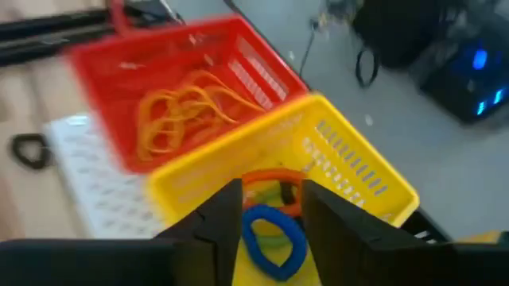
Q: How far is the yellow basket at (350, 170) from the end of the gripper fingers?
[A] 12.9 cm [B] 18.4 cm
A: A
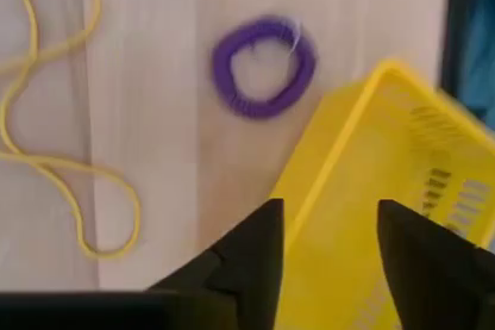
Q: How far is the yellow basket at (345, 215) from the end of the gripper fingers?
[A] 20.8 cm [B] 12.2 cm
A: B
